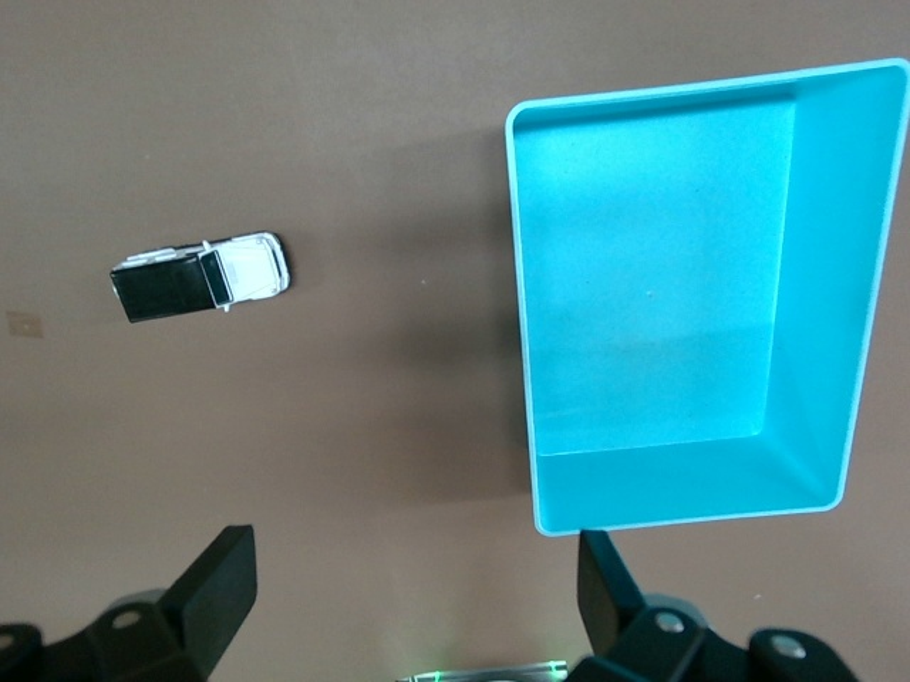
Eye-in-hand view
<question>Please find the distance between the jeep and the gripper's fingertips.</question>
<answer>~32.8 cm</answer>
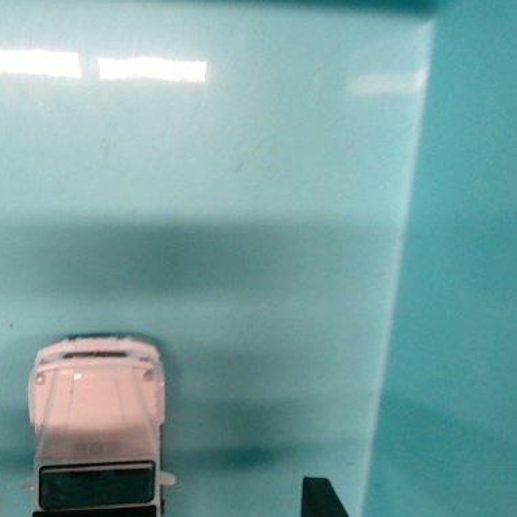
<question>Please find the distance between the white jeep toy near (96, 439) and the gripper's fingertips.</question>
<answer>~3.5 cm</answer>
